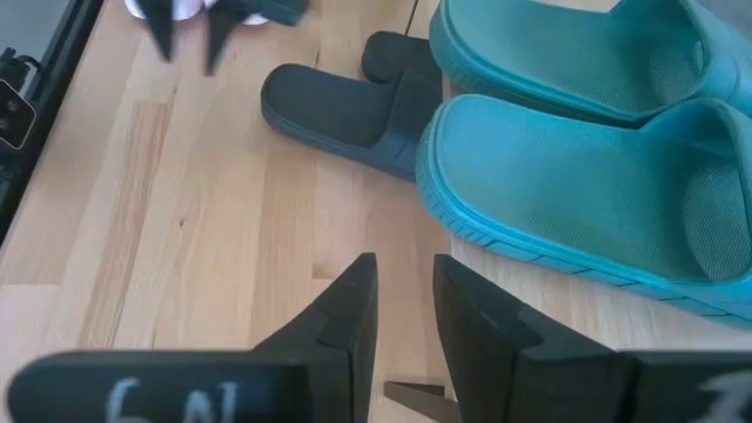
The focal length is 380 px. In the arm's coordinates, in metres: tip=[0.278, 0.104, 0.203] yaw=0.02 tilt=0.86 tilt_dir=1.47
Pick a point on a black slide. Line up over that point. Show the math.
Black slide: pixel (341, 112)
Where the gripper would land: (348, 365)
Offset right in the picture ≈ -0.018 m
Offset up in the picture ≈ 0.231 m
Picture right, in the arm's axes = (cos(yaw), sin(yaw)) = (cos(0.02), sin(0.02)) = (1.000, 0.020)
Picture up, in the arm's axes = (-sin(yaw), cos(yaw)) = (-0.020, 1.000)
Move = offset right × picture right + offset up × picture up = -0.018 × (1.000, 0.020) + 0.231 × (-0.020, 1.000) = (-0.023, 0.231) m
Goal = tip + move = (0.278, 0.104) + (-0.023, 0.231) = (0.255, 0.335) m
Length of the move = √((-0.023)² + 0.231²) = 0.232 m
Lined up before the move (within 0.02 m)? 0.232 ≥ 0.02, so no
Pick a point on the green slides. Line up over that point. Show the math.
Green slides: pixel (589, 153)
Where the gripper would land: (348, 365)
Offset right in the picture ≈ 0.109 m
Offset up in the picture ≈ 0.086 m
Picture right, in the arm's axes = (cos(yaw), sin(yaw)) = (cos(0.02), sin(0.02)) = (1.000, 0.020)
Picture up, in the arm's axes = (-sin(yaw), cos(yaw)) = (-0.020, 1.000)
Move = offset right × picture right + offset up × picture up = 0.109 × (1.000, 0.020) + 0.086 × (-0.020, 1.000) = (0.107, 0.088) m
Goal = tip + move = (0.278, 0.104) + (0.107, 0.088) = (0.385, 0.192) m
Length of the move = √(0.107² + 0.088²) = 0.139 m
Lined up before the move (within 0.02 m)? 0.139 ≥ 0.02, so no
